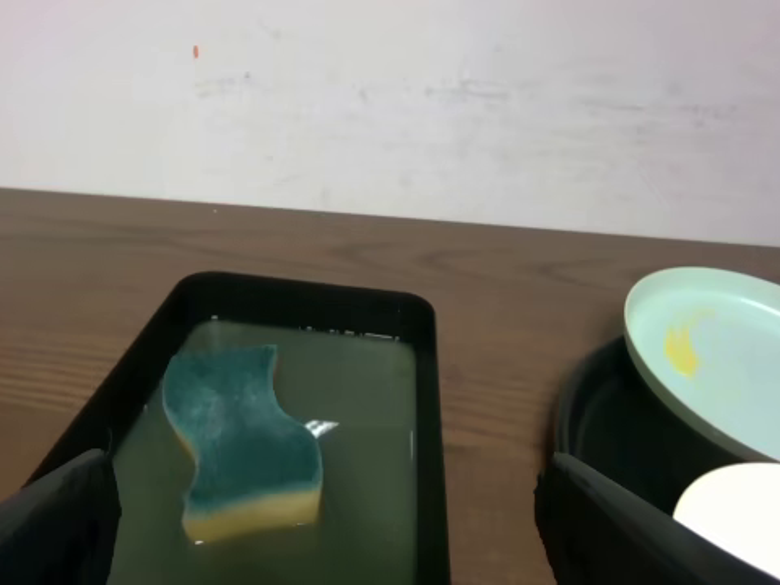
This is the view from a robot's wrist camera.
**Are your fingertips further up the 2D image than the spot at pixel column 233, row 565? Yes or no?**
Yes.

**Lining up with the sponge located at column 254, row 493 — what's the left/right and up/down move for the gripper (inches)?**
1.4 inches left, 4.7 inches down.

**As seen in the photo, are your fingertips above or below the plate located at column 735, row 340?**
Below.

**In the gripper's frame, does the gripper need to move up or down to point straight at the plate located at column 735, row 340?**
Down.

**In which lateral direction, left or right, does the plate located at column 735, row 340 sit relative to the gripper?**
Right.

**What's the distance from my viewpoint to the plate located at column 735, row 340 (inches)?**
15.0 inches.

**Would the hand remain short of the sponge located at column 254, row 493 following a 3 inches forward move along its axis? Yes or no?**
Yes.

